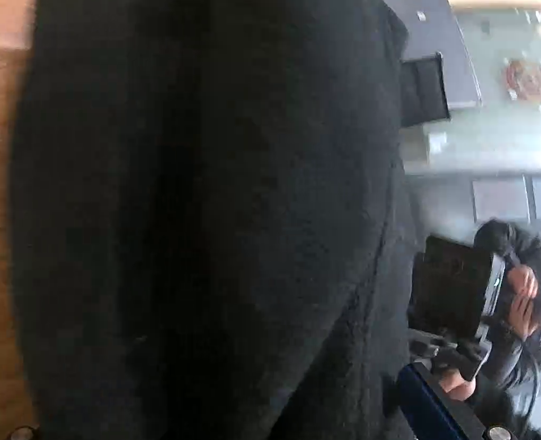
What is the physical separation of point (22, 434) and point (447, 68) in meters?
2.043

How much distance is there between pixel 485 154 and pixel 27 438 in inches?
83.19

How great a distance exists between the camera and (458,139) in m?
1.684

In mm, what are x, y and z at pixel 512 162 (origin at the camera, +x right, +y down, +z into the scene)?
(1429, -408, 1542)

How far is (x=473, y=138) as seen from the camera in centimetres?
164.3

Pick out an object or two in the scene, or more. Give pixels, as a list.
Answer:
- bulky black fleece garment [198,186]

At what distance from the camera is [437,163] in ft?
5.745

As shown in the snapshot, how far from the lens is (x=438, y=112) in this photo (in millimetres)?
1408

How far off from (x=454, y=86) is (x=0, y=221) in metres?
1.990

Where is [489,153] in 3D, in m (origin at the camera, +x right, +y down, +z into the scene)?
(1.291, -0.449, 1.605)

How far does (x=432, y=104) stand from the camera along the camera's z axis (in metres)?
1.368

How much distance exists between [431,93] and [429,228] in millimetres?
822

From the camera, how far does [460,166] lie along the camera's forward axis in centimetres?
169.1

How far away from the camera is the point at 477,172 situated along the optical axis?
1649mm

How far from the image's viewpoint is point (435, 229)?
5.811ft
